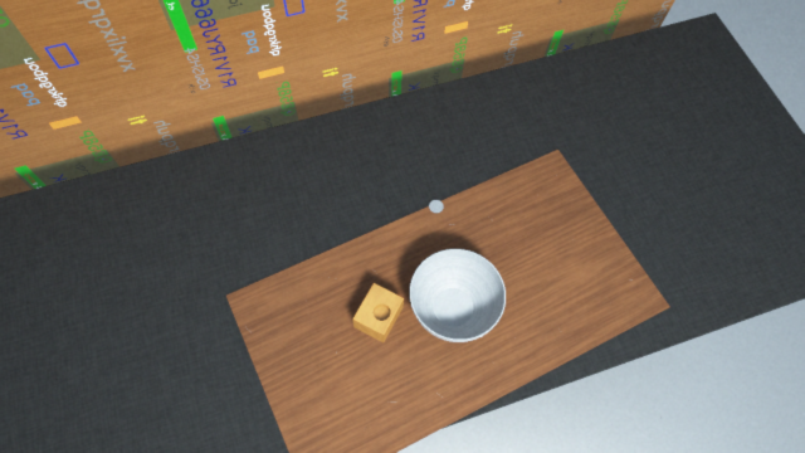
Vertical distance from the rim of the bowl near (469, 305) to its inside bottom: 6 centimeters
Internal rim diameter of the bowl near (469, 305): 14 centimeters
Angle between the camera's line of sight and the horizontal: 64°
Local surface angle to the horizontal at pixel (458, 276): 47°
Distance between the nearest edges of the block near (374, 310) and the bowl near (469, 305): 1 centimeter
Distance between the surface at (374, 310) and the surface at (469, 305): 15 centimeters
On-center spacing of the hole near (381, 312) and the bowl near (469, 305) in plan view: 11 centimeters
